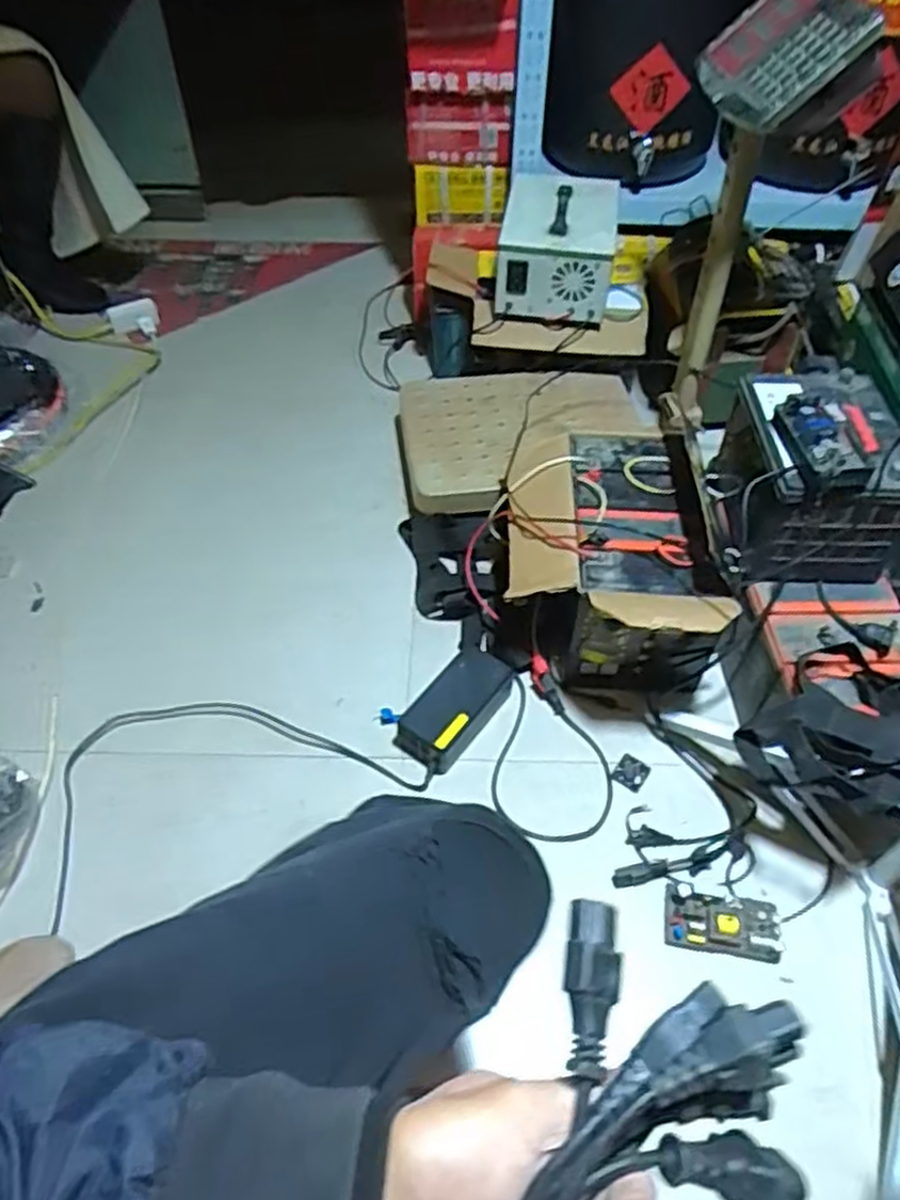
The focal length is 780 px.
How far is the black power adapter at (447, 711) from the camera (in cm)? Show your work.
Opposite edges: (496, 657), (412, 758)
Physical span ≈ 17.7 cm
Span in the image = √((496 − 412)² + (758 − 657)²) = 131 px
Depth = focal length × physical span / span in the image = 780 × 17.7 / 131 = 105.4 cm
